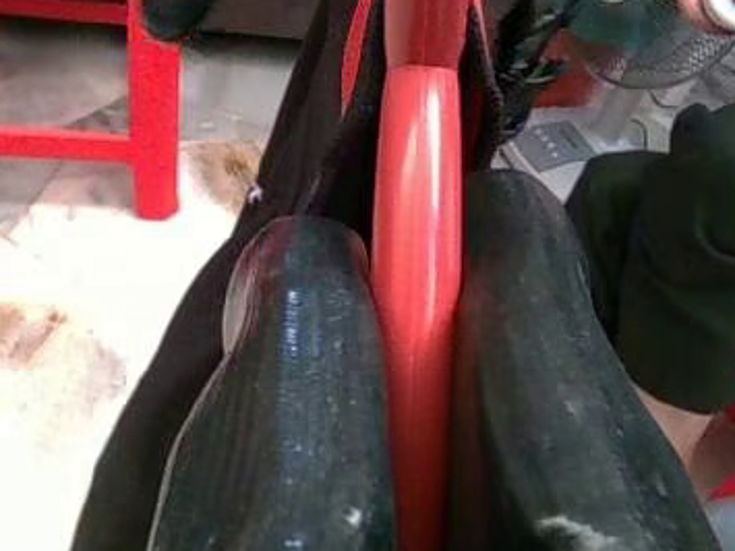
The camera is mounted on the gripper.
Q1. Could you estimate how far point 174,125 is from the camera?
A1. 1.087 m.

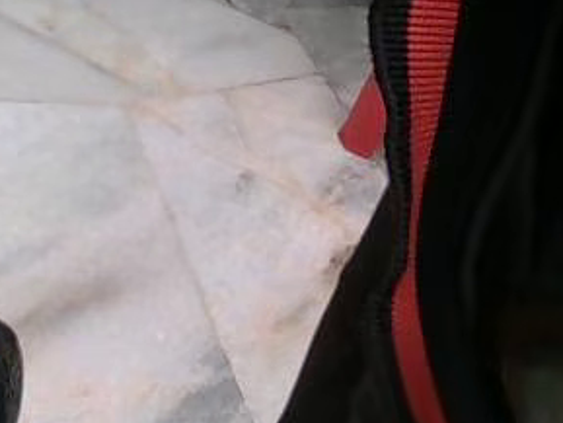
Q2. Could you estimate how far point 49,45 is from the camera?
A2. 1.133 m.

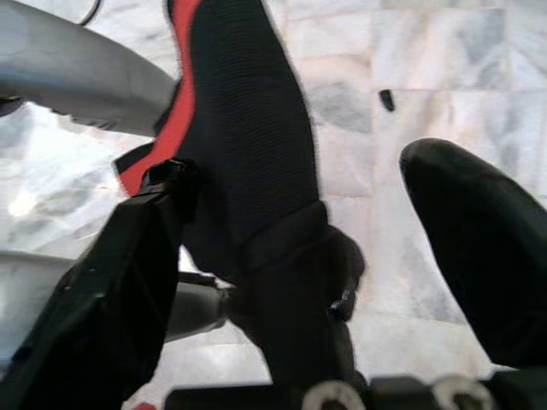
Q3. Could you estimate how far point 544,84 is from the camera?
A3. 0.880 m.

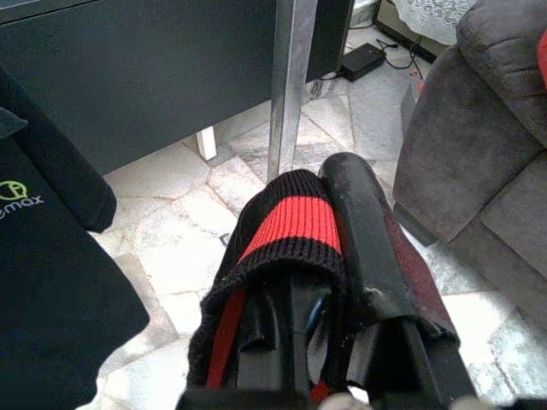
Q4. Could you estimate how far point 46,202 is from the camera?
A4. 0.366 m.

